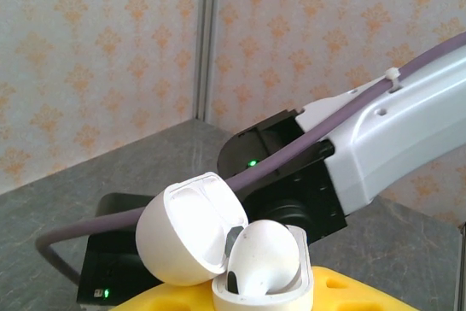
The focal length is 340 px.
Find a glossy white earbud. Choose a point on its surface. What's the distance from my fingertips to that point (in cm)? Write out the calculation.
Where the fingertips would meet: at (265, 285), depth ≈ 9.4 cm
Glossy white earbud: at (264, 256), depth ≈ 6.7 cm
Forward = object depth - fingertip depth = 6.7 - 9.4 = -2.7 cm
Right of the fingertips ≈ -0.1 cm
Down from the fingertips ≈ -1.6 cm
Distance = √(forward² + right² + down²) = √((-2.7)² + (-0.1)² + (-1.6)²) = 3.1 cm
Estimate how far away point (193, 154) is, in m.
0.774
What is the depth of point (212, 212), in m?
0.085
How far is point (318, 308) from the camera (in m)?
0.072
